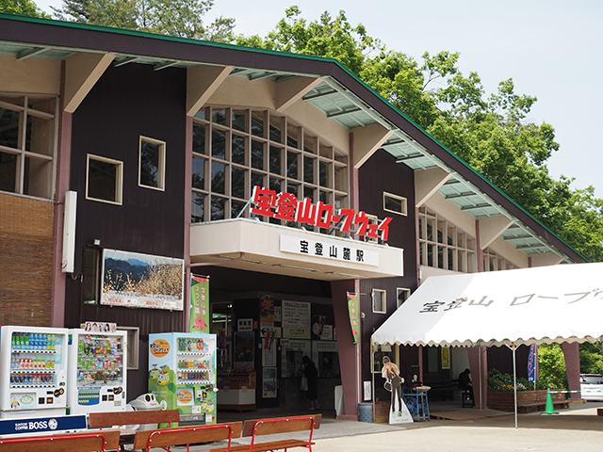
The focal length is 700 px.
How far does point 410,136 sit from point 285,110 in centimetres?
376

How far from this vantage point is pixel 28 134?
496 inches

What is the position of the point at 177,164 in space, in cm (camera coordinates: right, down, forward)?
(-259, -129, 1465)

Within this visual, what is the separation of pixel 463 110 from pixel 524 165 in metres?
7.08

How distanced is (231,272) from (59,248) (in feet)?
28.1

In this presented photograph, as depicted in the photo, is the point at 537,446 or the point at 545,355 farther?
the point at 545,355

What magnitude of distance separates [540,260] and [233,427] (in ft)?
70.1

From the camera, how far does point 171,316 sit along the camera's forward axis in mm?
14055

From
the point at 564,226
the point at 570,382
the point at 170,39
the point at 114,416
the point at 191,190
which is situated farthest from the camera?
the point at 564,226

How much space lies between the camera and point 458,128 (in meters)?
37.4

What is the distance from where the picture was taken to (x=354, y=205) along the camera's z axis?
62.7ft

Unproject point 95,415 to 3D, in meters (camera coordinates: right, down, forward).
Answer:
(-3.06, 2.83, 10.44)

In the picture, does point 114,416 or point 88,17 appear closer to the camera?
point 114,416

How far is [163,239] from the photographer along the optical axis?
1415cm

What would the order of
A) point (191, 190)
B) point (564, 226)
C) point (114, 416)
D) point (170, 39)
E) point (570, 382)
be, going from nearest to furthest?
1. point (114, 416)
2. point (170, 39)
3. point (191, 190)
4. point (570, 382)
5. point (564, 226)

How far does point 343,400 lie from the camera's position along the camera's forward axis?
18609 millimetres

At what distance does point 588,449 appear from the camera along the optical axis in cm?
1260

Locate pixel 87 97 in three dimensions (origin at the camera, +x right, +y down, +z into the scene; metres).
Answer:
(-4.00, -2.40, 13.09)

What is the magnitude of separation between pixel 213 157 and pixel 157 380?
16.6 feet

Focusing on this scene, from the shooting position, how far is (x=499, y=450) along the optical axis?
12617 millimetres

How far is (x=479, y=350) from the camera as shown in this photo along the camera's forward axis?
20.9 meters

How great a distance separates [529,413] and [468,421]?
4108 mm

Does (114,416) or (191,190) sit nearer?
(114,416)
